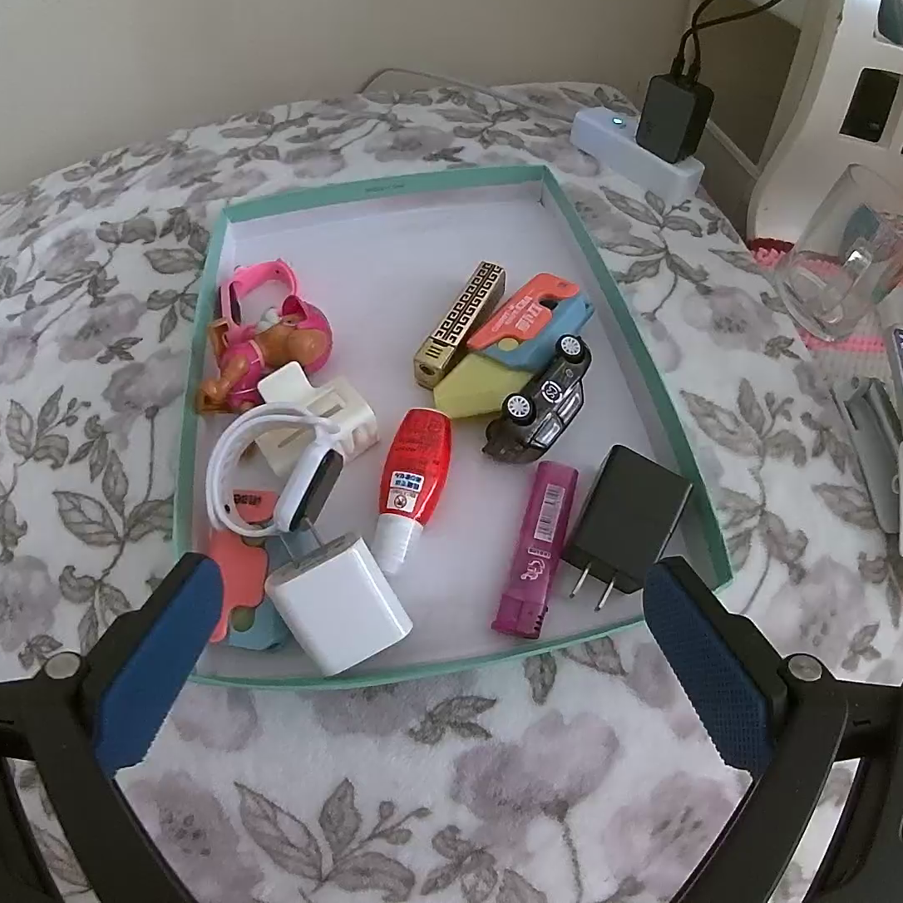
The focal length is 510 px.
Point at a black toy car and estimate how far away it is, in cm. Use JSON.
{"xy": [533, 416], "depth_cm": 21.6}
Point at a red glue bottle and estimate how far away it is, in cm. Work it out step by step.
Position in the image: (417, 461)
Edge pixels: (380, 484), (438, 498)
Span in pixels = √((438 - 380)² + (498 - 484)²) = 60 px
True span ≈ 2.5 cm
Distance from the camera = focal length × true span / span in pixels = 510 × 2.5 / 60 = 21.2 cm
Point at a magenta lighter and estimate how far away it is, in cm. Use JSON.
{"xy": [524, 604], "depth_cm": 19.4}
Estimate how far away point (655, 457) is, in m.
0.24
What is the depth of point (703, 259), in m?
0.32
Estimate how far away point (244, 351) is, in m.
0.23
